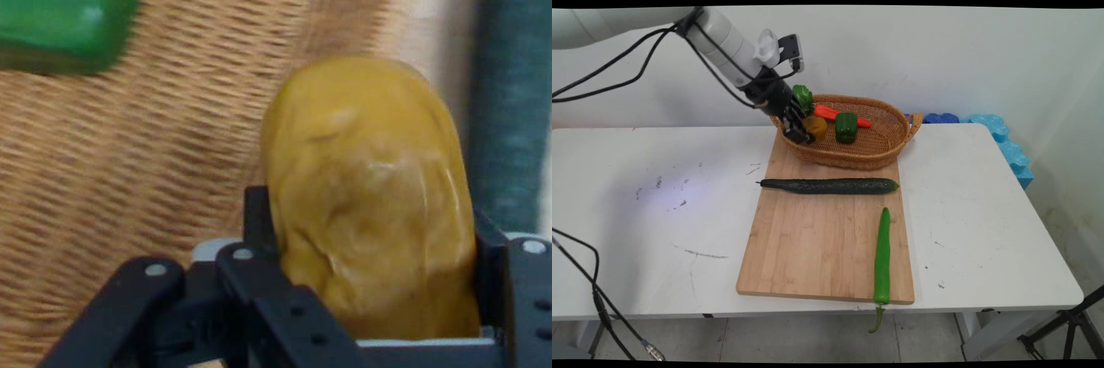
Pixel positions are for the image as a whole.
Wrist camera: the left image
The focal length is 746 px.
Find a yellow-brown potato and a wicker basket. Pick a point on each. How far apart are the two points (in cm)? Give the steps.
Yellow-brown potato: pixel (370, 195), depth ≈ 15.2 cm
Wicker basket: pixel (207, 27), depth ≈ 35.4 cm
Difference in the image plane ≈ 7.5 cm
Depth difference = 35.4 − 15.2 = 20.2 cm
Distance = √(difference in the image plane² + depth difference²) = √(7.5² + 20.2²) = 21.5 cm
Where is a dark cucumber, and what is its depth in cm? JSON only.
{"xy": [529, 27], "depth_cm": 30.5}
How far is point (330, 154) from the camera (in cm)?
15.7
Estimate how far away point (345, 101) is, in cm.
16.5
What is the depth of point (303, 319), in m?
0.11
